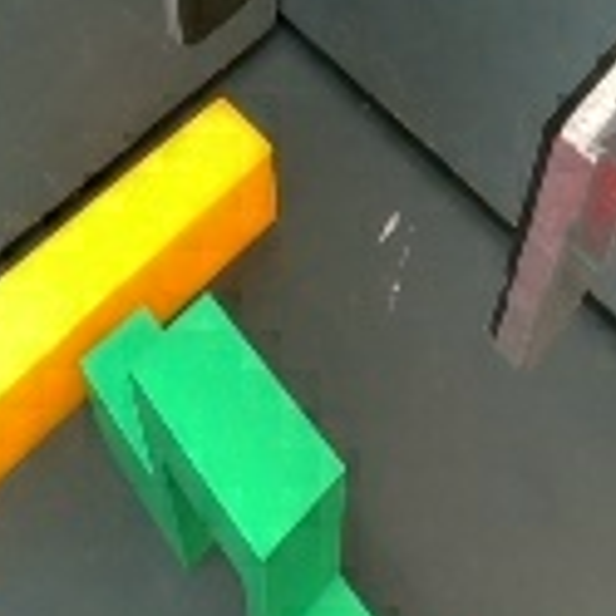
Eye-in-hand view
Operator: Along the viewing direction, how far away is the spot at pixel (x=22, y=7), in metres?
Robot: approximately 0.361 metres
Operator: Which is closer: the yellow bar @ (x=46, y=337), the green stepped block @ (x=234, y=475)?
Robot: the green stepped block
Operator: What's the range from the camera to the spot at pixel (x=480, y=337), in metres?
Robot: approximately 0.350 metres
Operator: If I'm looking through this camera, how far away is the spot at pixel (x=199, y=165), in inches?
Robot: approximately 13.6 inches
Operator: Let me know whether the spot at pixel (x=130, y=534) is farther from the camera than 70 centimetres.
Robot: no
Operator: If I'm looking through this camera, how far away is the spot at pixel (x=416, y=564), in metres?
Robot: approximately 0.302 metres
